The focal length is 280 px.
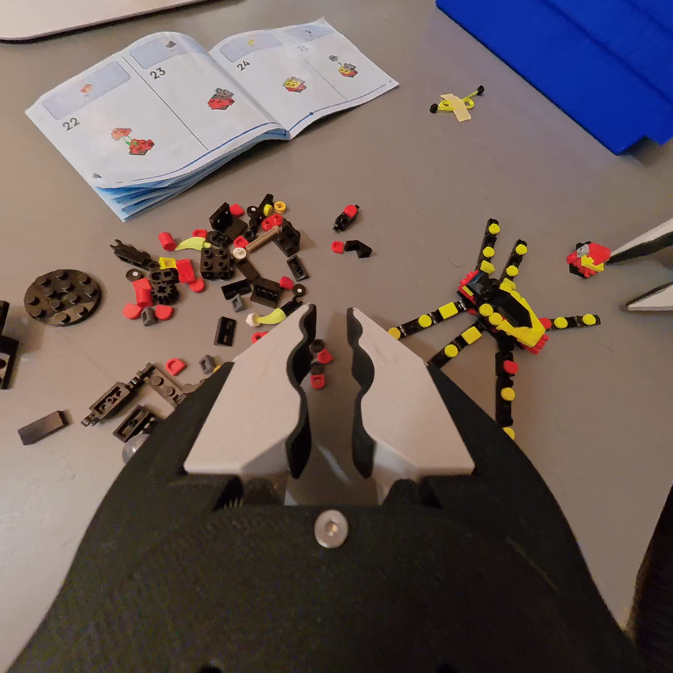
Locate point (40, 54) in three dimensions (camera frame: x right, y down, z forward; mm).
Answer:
(-205, -196, 196)

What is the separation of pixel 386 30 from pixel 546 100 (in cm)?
18.5

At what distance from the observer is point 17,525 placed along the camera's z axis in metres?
0.118

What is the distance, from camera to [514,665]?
0.122 feet

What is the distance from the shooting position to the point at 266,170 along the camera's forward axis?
20.3cm

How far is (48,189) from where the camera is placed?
0.548 feet

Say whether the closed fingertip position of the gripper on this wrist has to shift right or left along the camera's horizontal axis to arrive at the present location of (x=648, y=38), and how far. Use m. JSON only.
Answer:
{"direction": "right", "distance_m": 0.258}

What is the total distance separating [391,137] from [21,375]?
29.1 cm

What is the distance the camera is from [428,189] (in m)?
0.229

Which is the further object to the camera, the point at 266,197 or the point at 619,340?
the point at 619,340

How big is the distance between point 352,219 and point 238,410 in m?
0.165

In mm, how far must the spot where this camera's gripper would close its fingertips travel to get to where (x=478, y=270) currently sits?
105

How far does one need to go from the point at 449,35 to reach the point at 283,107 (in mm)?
238

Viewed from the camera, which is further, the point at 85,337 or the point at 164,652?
the point at 85,337

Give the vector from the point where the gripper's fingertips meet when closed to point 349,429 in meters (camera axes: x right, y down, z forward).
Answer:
(0.007, 0.066, 0.005)

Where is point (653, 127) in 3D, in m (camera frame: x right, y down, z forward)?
(0.296, -0.195, 0.263)

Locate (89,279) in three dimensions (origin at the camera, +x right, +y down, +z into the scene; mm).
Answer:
(-133, -31, 153)

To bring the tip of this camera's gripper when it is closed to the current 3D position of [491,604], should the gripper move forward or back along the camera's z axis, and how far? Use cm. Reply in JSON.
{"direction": "back", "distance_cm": 11.1}

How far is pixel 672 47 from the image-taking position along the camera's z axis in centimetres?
22.8

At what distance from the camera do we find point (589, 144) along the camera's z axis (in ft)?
0.959

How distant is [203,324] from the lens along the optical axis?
16.0cm

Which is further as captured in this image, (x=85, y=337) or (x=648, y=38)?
(x=648, y=38)

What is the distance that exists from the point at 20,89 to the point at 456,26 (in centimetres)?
40.9

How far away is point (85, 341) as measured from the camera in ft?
0.477

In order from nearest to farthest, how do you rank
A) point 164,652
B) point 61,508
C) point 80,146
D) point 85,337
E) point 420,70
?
point 164,652, point 61,508, point 85,337, point 80,146, point 420,70

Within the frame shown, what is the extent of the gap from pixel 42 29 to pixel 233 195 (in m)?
0.182

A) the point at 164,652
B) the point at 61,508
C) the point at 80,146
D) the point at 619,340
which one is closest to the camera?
the point at 164,652
